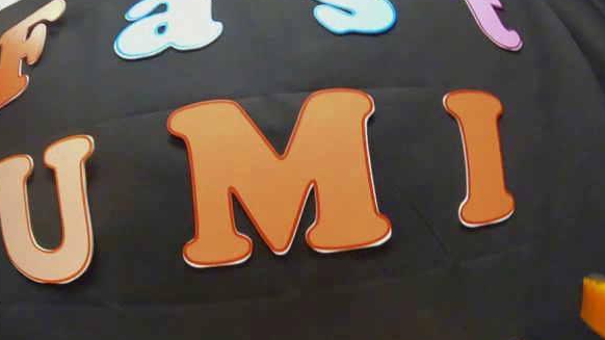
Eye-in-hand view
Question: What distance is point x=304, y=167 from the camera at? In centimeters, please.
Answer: 59.8

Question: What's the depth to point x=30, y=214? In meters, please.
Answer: 0.528

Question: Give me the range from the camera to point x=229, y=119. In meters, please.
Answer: 0.587

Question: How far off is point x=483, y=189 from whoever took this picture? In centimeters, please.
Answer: 64.8

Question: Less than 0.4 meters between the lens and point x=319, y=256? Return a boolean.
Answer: false

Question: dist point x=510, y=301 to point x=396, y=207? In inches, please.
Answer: 15.8

